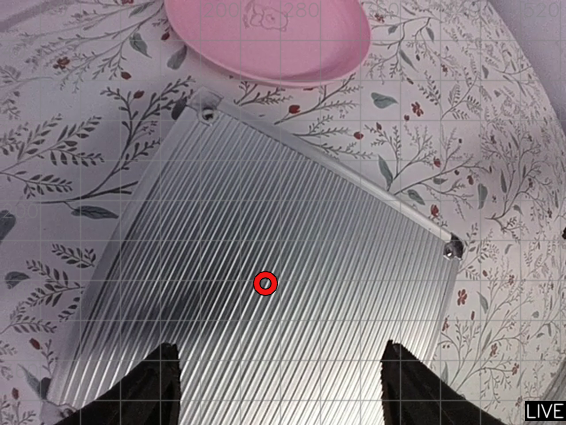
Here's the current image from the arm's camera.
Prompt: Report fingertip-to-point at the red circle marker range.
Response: approximately 53 mm

